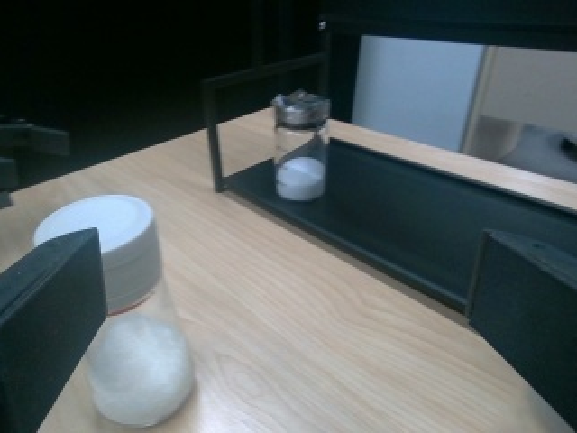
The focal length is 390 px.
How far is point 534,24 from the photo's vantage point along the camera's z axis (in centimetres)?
35.4

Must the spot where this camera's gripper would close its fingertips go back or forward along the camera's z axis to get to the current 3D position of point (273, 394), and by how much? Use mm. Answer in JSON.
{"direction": "forward", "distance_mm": 158}

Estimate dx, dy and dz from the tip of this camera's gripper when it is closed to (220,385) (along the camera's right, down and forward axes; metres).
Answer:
(-0.047, 0.113, 0.165)

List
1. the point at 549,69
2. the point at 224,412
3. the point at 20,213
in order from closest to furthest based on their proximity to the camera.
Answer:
the point at 224,412, the point at 20,213, the point at 549,69

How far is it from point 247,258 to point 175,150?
1.031ft

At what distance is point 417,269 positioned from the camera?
359 millimetres

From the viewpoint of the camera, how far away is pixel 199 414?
260mm

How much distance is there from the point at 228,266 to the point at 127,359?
18.2 cm

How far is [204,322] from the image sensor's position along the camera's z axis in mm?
329

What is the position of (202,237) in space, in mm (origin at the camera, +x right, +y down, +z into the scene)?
(-96, 23, 432)

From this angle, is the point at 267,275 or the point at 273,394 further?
the point at 267,275

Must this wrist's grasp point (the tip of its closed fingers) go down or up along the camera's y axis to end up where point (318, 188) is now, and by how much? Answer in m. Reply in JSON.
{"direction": "up", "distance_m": 0.040}

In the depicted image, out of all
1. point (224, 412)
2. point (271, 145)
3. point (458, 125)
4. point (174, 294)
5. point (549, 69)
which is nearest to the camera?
point (224, 412)

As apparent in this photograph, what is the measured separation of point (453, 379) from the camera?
0.28m

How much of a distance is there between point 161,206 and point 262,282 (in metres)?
0.19

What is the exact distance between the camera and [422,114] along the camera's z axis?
1.76 meters

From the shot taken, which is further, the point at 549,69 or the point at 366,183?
the point at 549,69

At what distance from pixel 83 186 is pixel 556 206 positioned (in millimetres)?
574

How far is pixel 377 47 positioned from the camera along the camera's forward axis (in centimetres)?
174.7

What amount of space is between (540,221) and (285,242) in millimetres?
259

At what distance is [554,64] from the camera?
1393mm

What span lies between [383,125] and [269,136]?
134.3 cm

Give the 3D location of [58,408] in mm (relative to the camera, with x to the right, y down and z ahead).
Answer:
(-159, 133, 254)

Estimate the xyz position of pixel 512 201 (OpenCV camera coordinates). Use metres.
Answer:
(0.245, -0.017, 0.455)

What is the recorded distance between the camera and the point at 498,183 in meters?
0.51

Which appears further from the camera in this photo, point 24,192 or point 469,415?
point 24,192

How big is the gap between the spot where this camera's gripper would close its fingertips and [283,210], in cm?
33.7
